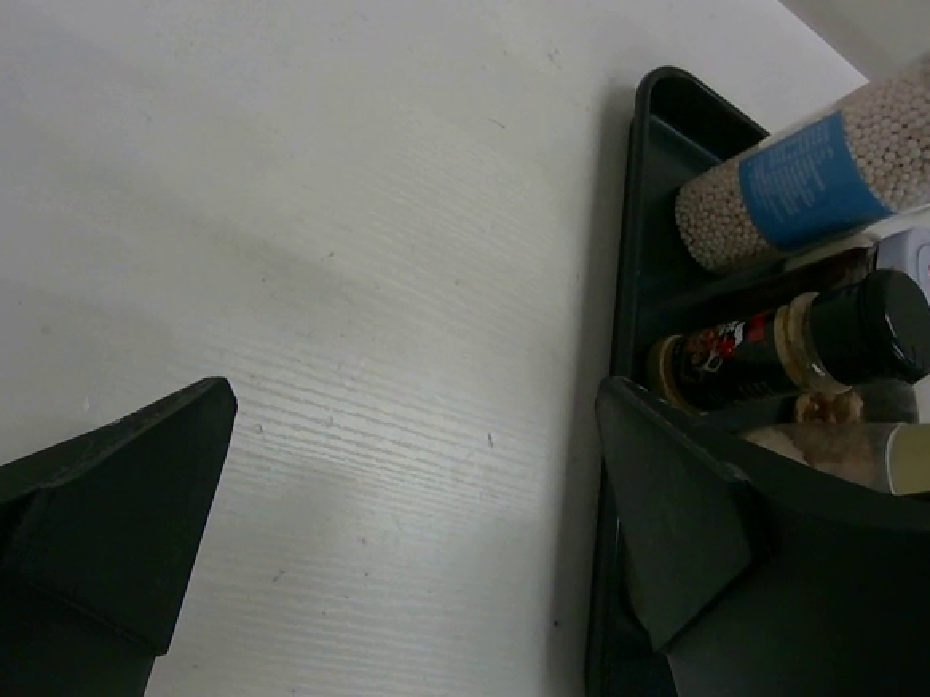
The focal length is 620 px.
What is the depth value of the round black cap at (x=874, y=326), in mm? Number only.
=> 211
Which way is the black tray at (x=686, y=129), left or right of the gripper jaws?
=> right
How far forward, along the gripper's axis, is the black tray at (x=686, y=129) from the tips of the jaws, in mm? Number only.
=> 239
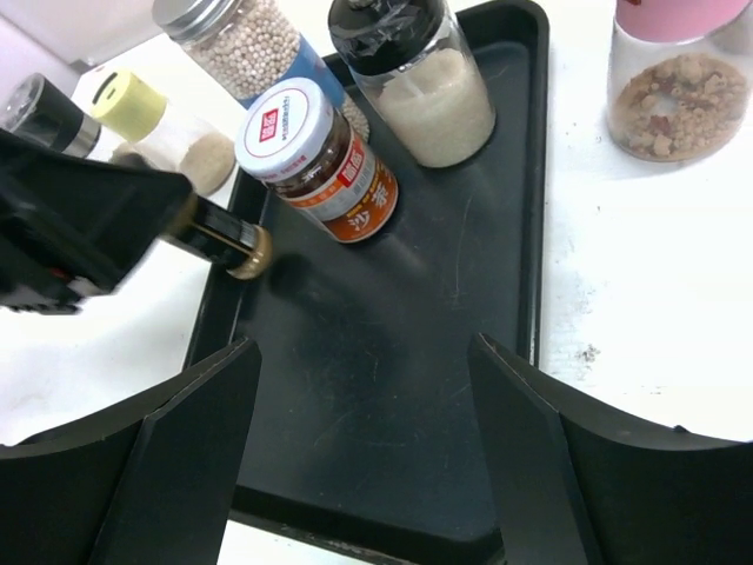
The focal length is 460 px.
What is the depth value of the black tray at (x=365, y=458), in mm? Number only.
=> 261
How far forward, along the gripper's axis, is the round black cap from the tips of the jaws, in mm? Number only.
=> 150
